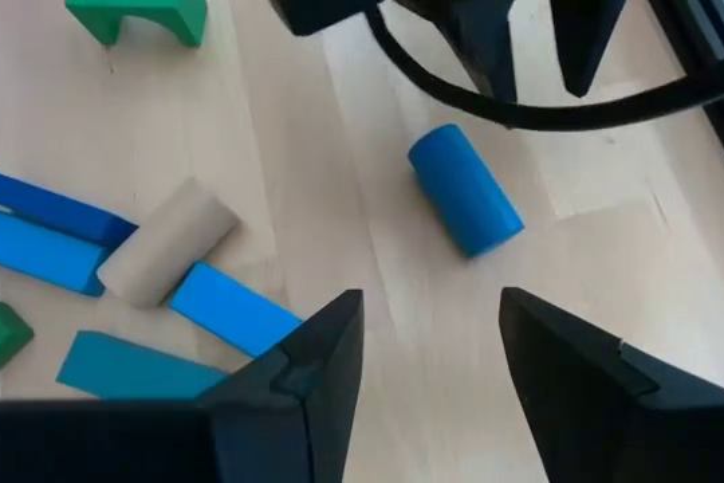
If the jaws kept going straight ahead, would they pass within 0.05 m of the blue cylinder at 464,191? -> Yes.
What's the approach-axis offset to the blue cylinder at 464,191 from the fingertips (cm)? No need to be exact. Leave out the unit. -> 10
